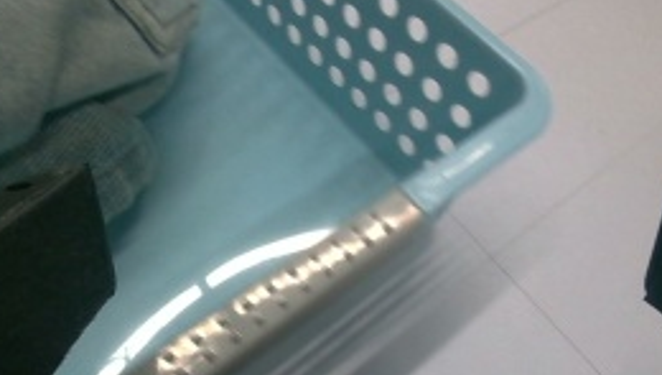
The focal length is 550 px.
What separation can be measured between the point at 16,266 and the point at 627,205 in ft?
0.839

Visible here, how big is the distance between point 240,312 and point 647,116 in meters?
0.259

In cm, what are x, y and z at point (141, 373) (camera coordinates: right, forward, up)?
(-3.8, 10.8, -3.7)

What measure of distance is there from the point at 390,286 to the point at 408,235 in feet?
0.272

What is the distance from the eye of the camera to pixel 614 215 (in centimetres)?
24.9

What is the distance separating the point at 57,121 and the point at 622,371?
0.222 meters

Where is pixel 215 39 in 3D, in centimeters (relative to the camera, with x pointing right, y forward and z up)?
(-5.6, 27.6, 7.1)

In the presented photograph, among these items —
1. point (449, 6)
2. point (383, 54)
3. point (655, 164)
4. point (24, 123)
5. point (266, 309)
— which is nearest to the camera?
point (266, 309)

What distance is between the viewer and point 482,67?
0.182 m

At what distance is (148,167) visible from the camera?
208 mm

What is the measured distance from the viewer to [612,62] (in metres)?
0.307

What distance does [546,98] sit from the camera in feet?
0.543

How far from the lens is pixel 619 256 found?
0.237m

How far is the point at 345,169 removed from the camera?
0.243 m

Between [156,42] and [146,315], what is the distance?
0.094 meters

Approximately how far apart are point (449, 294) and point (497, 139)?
0.273 feet

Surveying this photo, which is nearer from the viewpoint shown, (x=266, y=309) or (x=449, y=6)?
(x=266, y=309)

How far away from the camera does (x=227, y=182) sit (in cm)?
23.2

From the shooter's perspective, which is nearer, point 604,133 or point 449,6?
point 449,6

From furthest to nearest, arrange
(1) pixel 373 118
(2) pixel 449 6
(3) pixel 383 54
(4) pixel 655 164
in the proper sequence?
(4) pixel 655 164 > (1) pixel 373 118 > (3) pixel 383 54 > (2) pixel 449 6

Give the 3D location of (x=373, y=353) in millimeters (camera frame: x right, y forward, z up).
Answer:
(16, 200, -61)

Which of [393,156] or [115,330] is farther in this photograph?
[393,156]

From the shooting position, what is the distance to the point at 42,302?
0.073 metres
